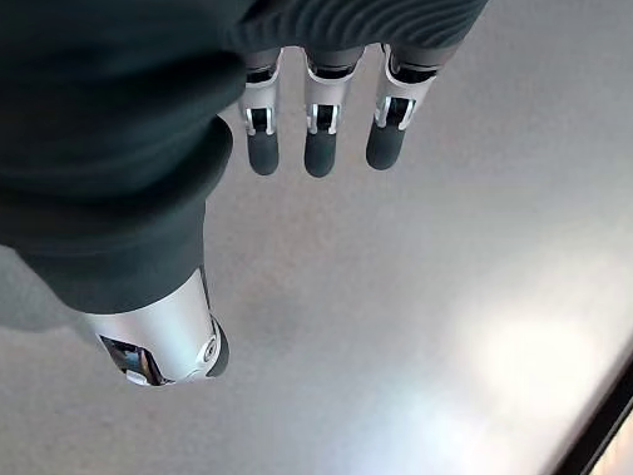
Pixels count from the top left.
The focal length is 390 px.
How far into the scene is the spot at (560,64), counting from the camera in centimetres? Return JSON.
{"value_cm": 68.5}
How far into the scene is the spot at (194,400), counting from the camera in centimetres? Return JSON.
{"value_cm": 54.7}
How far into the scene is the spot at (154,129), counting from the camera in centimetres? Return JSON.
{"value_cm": 6.3}
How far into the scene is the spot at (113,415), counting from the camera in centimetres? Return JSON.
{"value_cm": 50.9}
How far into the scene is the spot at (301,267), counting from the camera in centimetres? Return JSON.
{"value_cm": 57.3}
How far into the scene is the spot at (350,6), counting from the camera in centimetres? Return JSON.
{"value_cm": 8.1}
